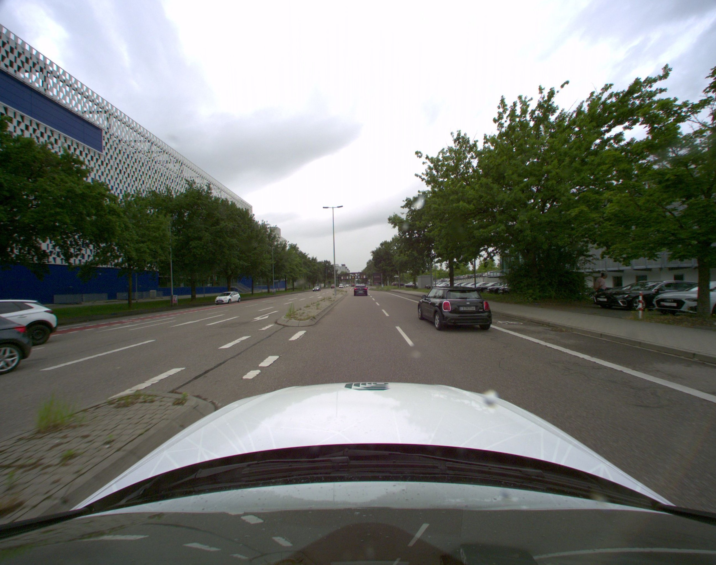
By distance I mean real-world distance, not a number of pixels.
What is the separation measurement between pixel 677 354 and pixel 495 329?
3.56 metres

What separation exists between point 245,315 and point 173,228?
87.2 feet

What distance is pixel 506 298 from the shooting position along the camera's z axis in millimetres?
16743

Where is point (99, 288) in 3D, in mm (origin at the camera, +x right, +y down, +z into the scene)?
(-37053, 1067, 37633)

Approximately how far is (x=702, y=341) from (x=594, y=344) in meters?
2.00

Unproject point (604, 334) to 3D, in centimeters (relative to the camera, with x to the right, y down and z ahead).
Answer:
(659, 144, 730)

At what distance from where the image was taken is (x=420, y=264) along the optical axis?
152 feet

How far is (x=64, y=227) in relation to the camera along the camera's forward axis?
52.8 ft

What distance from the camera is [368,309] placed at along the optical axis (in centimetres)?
1538

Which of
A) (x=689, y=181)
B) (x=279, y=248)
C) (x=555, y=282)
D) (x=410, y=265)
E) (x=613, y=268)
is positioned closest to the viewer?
(x=689, y=181)

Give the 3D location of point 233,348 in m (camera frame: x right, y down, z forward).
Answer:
(-3.12, 1.62, 6.46)

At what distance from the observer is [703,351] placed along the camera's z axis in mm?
5335

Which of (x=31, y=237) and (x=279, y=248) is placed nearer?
(x=31, y=237)

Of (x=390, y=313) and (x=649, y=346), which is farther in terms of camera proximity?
(x=390, y=313)

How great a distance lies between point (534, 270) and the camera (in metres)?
17.2

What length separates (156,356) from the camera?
6.22 m

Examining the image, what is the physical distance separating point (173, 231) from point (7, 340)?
33.8m

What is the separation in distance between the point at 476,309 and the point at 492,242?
13.5 meters

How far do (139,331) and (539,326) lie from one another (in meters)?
15.6

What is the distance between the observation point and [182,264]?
126 ft

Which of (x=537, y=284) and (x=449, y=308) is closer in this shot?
(x=449, y=308)

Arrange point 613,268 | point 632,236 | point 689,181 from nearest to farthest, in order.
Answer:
point 689,181 → point 632,236 → point 613,268

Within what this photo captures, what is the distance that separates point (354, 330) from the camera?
28.9 ft
